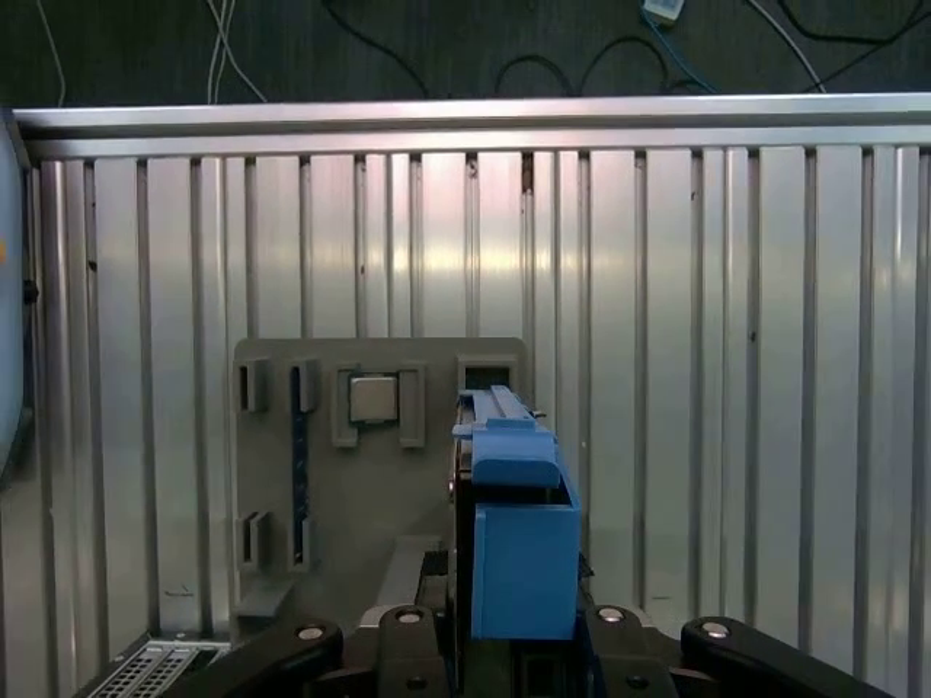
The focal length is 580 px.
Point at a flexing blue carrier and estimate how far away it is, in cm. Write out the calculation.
Location: (525, 570)
Opposite edges: (474, 518), (579, 509)
Size in pixels = √((579 − 474)² + (518 − 509)²) = 105 px
Actual size ≈ 2.1 cm
Depth = focal length × actual size ÷ size in pixels = 580 × 2.1 ÷ 105 = 11.6 cm
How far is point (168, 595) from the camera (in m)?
0.426
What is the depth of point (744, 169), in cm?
40.6
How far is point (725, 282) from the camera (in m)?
0.413
